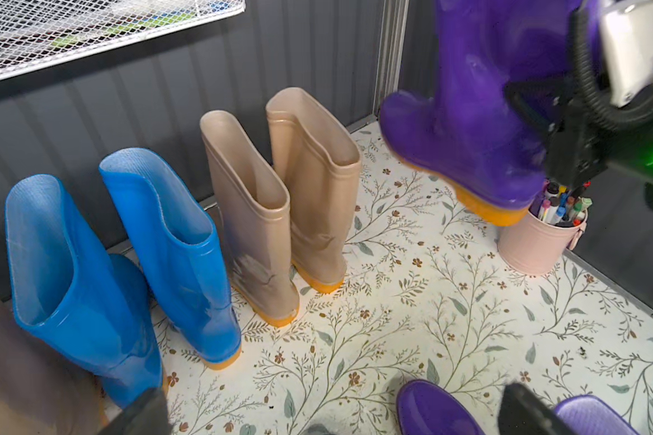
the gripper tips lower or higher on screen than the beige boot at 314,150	lower
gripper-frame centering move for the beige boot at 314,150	18 mm left / 65 mm down
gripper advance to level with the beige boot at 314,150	331 mm
